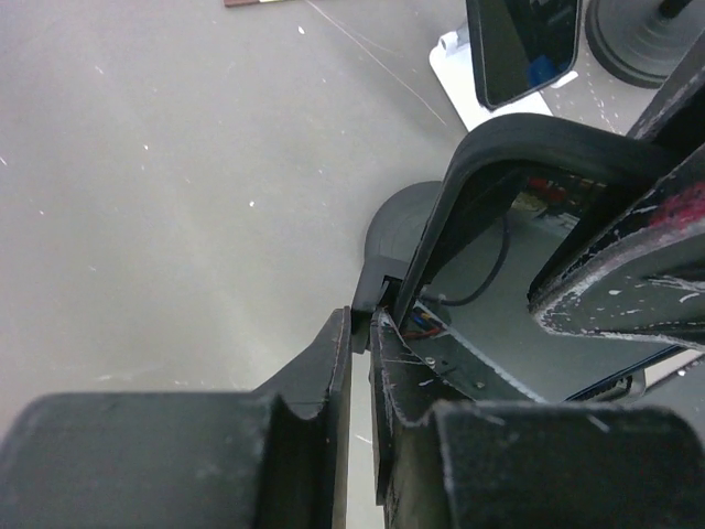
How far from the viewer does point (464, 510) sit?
0.03 m

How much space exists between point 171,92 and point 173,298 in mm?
180

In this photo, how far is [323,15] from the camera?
1.235 feet

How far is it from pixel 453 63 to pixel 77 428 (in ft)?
1.27

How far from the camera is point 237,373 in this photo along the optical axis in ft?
1.13

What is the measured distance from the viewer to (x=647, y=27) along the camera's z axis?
34.5 centimetres

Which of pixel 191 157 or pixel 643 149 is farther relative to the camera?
pixel 191 157

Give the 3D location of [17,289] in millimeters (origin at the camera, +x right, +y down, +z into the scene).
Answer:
(-288, 20, 359)

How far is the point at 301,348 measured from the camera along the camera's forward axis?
0.34 m

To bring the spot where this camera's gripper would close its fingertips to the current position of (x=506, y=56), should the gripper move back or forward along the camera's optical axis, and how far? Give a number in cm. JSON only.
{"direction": "forward", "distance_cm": 12.7}

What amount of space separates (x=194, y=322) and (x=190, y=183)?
4.61 inches

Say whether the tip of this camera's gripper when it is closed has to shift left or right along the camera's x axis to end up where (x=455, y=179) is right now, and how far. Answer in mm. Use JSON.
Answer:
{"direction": "right", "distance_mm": 19}

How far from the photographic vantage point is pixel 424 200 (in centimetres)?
34.8

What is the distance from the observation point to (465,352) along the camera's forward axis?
167 mm

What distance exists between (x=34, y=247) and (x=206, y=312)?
0.16 m

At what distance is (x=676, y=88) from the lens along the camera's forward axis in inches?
2.80

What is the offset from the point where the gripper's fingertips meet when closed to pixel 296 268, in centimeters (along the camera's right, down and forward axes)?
(-5.1, -1.7, 20.3)

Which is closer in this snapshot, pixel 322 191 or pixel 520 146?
pixel 520 146

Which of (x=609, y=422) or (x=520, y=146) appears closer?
(x=609, y=422)

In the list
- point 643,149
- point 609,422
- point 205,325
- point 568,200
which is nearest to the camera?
point 609,422

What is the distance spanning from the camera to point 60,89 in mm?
378

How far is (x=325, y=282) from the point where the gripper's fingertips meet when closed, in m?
0.20

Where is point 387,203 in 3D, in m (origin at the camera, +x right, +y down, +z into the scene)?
(0.024, -0.050, 0.349)

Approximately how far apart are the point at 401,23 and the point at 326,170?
0.15 meters

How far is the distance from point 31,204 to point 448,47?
0.38 meters

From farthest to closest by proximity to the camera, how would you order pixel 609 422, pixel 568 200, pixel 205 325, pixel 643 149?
pixel 205 325, pixel 568 200, pixel 643 149, pixel 609 422

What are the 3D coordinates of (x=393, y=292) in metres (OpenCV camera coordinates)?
(0.012, 0.009, 0.147)
